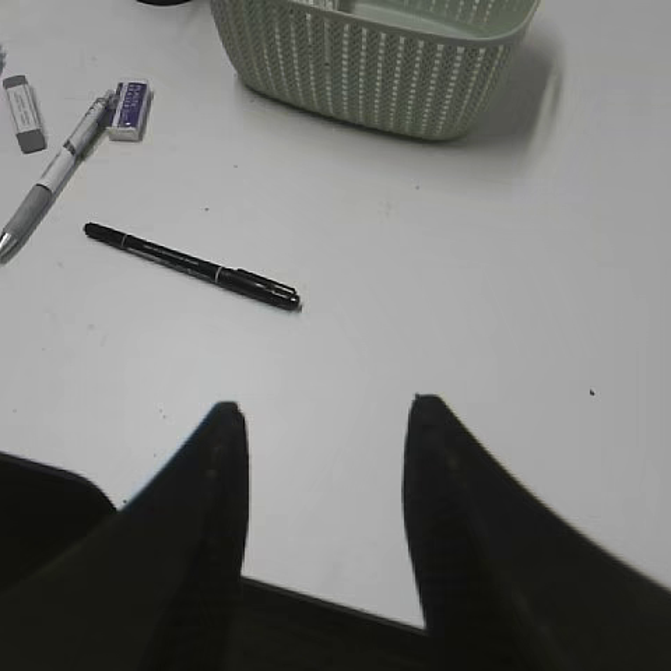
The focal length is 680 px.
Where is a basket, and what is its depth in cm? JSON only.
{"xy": [375, 63], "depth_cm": 39.6}
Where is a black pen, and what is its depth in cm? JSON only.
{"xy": [190, 267], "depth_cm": 38.7}
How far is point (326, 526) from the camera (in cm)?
31.9
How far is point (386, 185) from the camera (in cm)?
42.9
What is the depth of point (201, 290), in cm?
38.7
